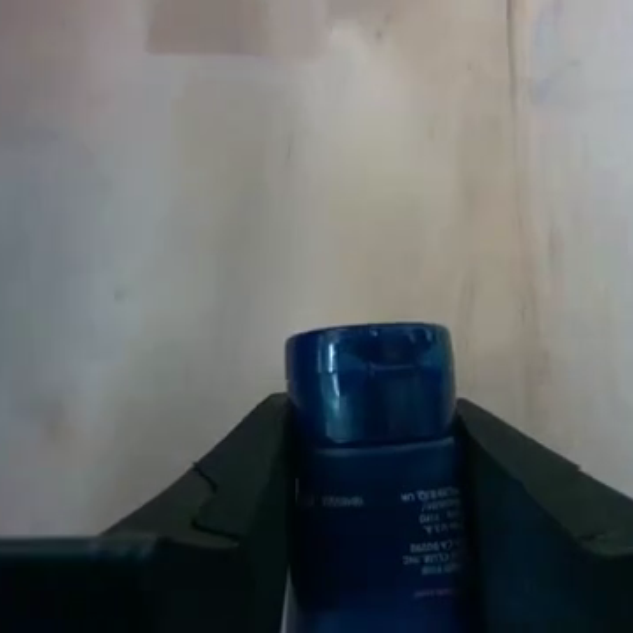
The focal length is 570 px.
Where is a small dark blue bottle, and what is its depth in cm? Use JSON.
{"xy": [368, 380], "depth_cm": 8.7}
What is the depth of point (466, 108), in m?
0.135
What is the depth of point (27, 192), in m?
0.129
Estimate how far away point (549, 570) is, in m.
0.065
